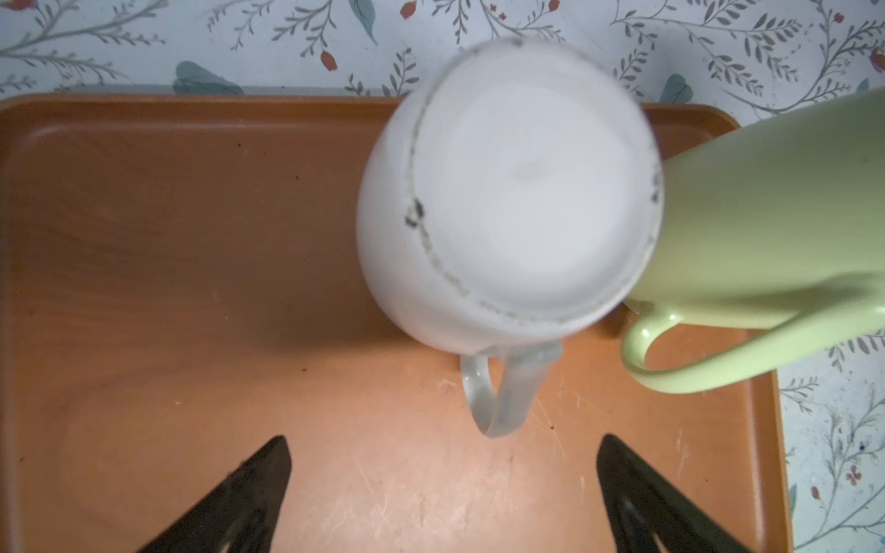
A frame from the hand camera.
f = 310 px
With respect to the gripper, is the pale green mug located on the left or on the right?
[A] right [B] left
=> A
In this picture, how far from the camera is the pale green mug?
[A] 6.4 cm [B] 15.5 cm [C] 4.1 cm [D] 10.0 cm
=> D
